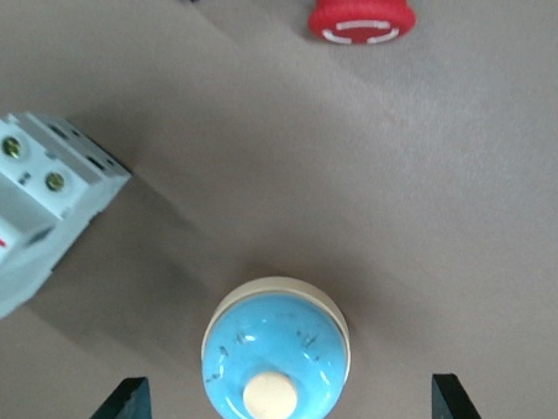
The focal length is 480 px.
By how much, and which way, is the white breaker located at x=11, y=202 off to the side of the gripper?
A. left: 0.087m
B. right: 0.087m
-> A
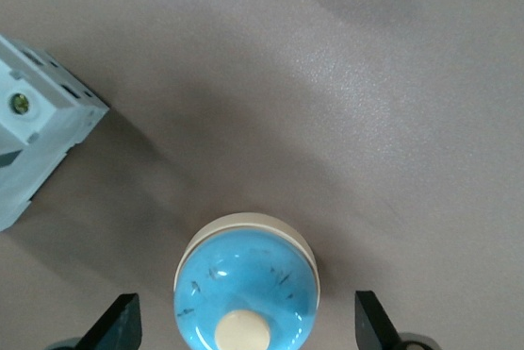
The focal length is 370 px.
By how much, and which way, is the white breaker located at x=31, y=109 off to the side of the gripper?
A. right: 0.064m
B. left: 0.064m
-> B
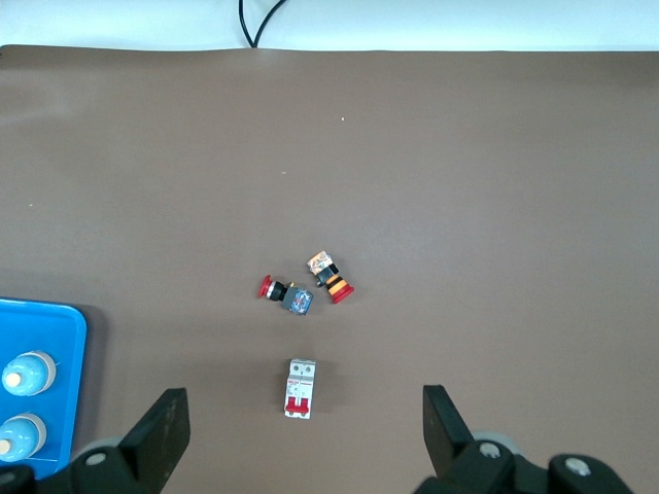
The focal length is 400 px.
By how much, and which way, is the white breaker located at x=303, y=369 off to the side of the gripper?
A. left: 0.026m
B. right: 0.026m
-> A
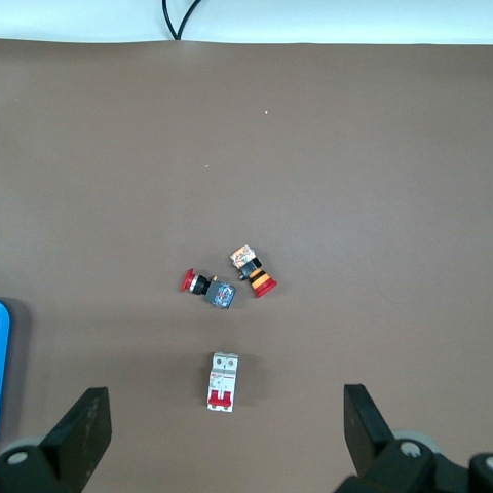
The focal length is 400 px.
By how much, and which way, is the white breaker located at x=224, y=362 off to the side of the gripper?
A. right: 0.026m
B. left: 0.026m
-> B
